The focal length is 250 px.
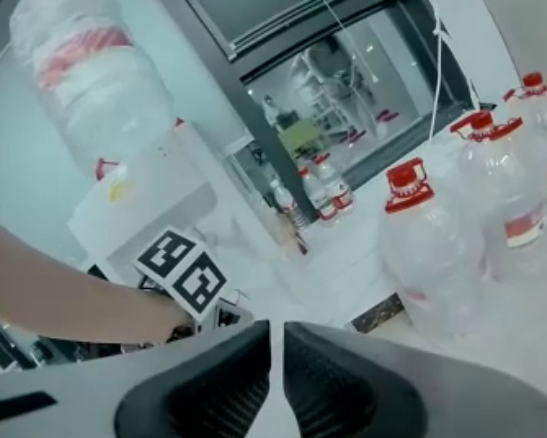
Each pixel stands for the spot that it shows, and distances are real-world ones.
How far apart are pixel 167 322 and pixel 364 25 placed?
155.8cm

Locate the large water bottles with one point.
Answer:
(435, 244)

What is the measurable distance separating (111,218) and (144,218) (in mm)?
65

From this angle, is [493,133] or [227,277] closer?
[227,277]

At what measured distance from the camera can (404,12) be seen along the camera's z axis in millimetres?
882

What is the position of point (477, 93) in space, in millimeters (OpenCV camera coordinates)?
(950, -558, 861)

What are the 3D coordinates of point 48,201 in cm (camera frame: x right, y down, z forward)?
(-117.4, -6.4, 102.9)

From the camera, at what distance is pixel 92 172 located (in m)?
0.46

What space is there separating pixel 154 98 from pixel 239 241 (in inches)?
13.03

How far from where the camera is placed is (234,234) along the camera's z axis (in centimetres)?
44.3

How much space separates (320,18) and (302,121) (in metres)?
0.51

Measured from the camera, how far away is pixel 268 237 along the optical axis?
418mm

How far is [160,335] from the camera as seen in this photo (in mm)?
251

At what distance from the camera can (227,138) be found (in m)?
0.99

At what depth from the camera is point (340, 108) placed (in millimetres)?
1305

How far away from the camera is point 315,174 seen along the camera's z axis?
0.83 metres

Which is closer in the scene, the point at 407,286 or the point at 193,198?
the point at 193,198

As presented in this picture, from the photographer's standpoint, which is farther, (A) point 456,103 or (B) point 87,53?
(A) point 456,103
